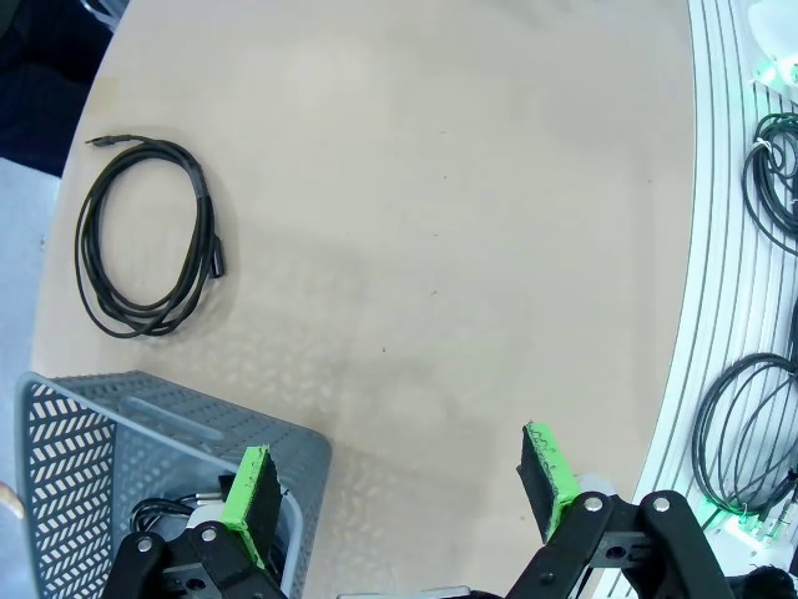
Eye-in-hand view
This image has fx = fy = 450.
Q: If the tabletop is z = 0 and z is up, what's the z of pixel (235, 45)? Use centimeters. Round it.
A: 0 cm.
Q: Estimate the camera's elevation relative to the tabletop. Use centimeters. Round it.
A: 34 cm.
